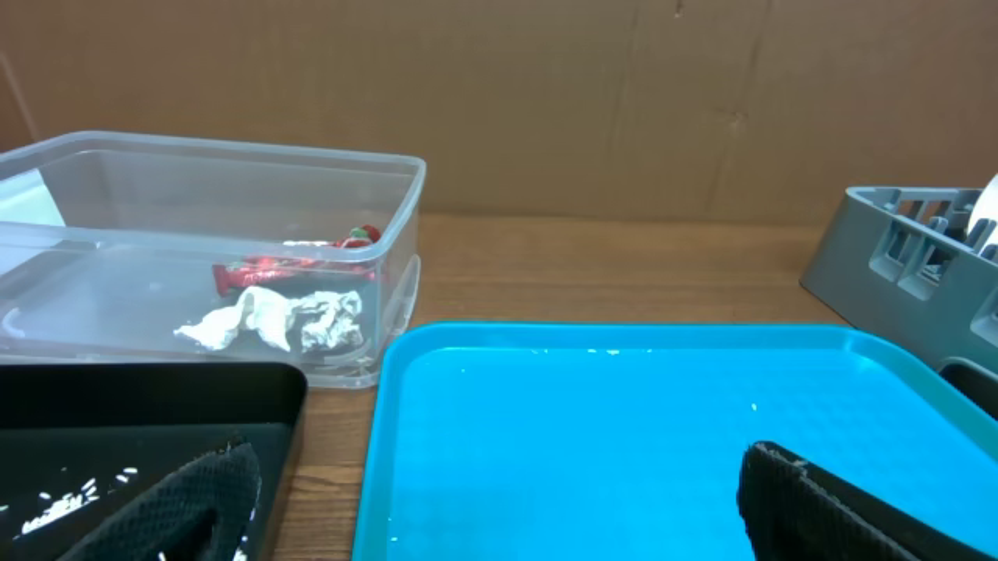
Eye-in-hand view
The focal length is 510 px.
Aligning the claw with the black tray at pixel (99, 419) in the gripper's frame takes 23 cm to the left and 13 cm down.
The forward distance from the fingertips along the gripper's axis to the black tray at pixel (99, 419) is 16 cm.
